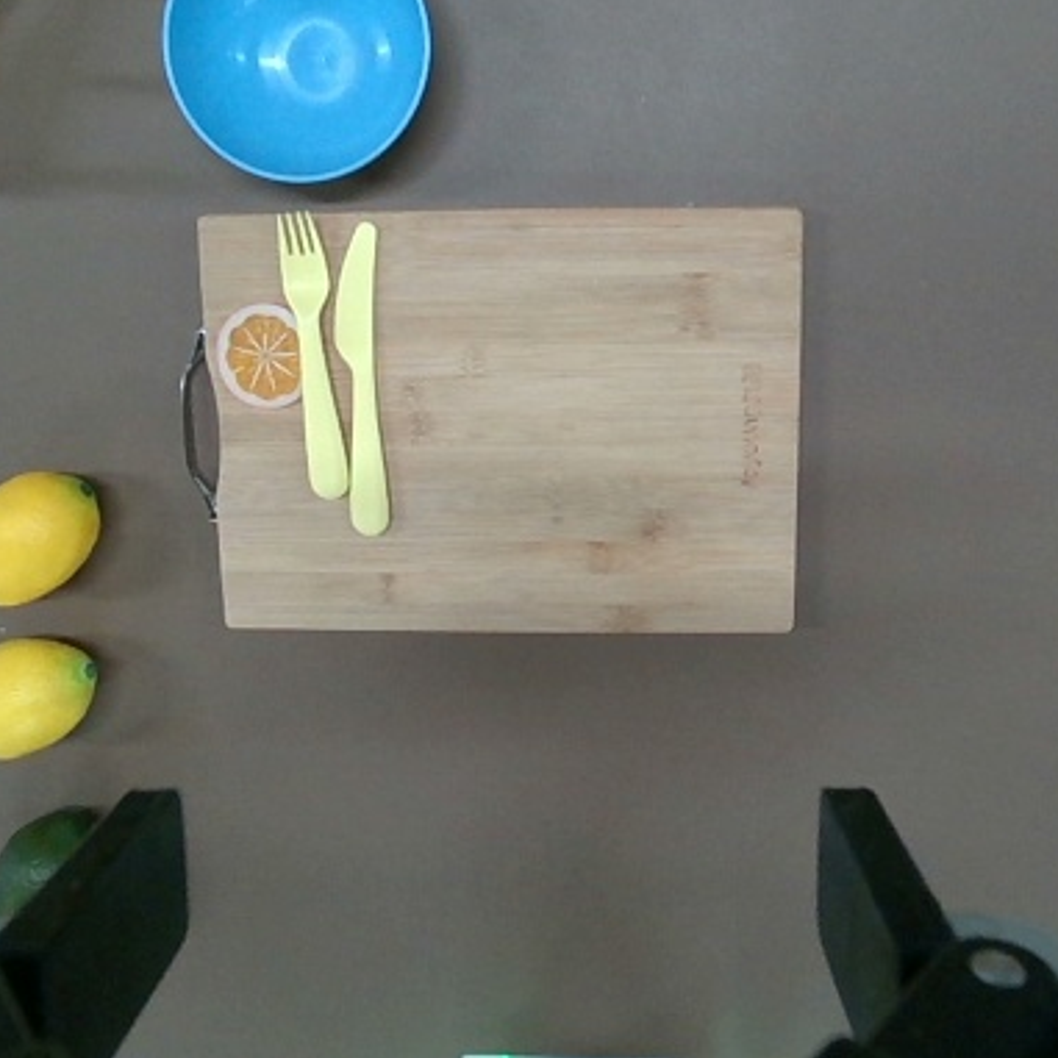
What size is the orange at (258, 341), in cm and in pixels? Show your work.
Real size ≈ 5.7 cm
Edges: (258, 304), (258, 406)
Size in the image = 406 − 304 = 102 px
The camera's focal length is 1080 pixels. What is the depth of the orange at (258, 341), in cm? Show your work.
Distance from the camera = focal length × real size ÷ size in the image = 1080 × 5.7 ÷ 102 = 60.4 cm
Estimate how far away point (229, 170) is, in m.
0.59
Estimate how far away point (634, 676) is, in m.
0.63
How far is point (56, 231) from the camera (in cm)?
60.2
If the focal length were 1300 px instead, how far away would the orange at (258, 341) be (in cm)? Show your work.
Distance from the camera = focal length × real size ÷ size in the image = 1300 × 5.7 ÷ 102 = 72.6 cm
